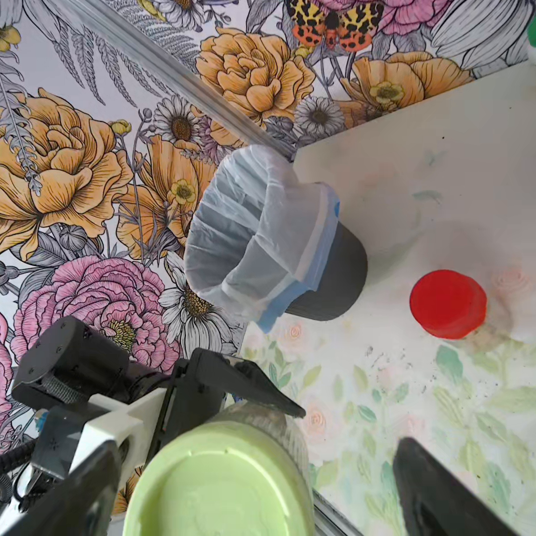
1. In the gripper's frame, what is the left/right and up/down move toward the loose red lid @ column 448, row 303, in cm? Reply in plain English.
To line the gripper up with the loose red lid @ column 448, row 303 in its own frame, it should move 20.3 cm to the right and 7.7 cm down.
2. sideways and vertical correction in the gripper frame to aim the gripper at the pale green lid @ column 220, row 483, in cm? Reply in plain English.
In the gripper's own frame, pointing the fingers straight at the pale green lid @ column 220, row 483 calls for a shift of 1.7 cm to the left and 4.8 cm down.
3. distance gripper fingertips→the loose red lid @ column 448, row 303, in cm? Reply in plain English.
Straight-line range from the fingertips to the loose red lid @ column 448, row 303: 30.7 cm.
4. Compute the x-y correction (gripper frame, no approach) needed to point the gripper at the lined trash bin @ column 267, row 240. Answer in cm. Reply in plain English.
Aligning the claw with the lined trash bin @ column 267, row 240 in the gripper's own frame takes 1.0 cm to the right and 3.9 cm down.
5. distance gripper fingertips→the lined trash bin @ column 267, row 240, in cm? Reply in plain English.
Straight-line range from the fingertips to the lined trash bin @ column 267, row 240: 29.6 cm.
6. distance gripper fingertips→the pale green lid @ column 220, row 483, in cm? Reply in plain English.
Straight-line range from the fingertips to the pale green lid @ column 220, row 483: 5.5 cm.
